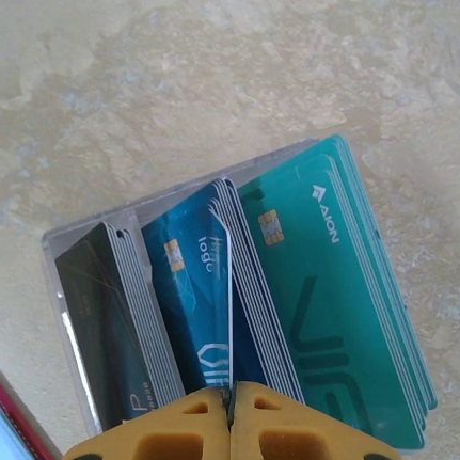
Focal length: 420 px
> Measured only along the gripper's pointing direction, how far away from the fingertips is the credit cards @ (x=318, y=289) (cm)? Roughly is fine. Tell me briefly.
Around 4cm forward.
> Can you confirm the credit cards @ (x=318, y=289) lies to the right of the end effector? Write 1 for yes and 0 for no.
1
